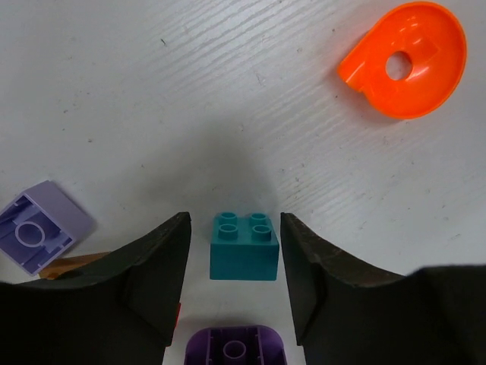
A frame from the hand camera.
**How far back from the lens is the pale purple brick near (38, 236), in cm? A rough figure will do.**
14 centimeters

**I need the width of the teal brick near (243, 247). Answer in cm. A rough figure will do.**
3 centimeters

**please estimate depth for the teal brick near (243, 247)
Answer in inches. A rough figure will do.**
5 inches

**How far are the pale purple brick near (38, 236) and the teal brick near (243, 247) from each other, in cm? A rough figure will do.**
10 centimeters

